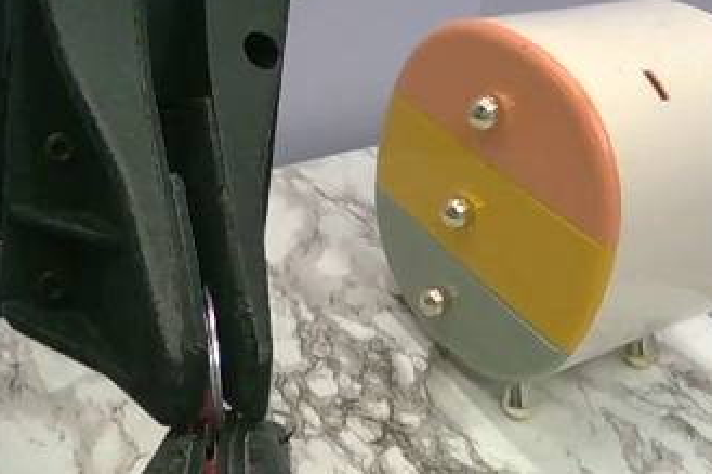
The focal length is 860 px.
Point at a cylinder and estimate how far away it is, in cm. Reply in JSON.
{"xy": [589, 163], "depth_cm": 47.5}
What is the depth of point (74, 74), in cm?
15.2
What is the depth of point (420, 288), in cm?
64.8
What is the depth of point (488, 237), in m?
0.56
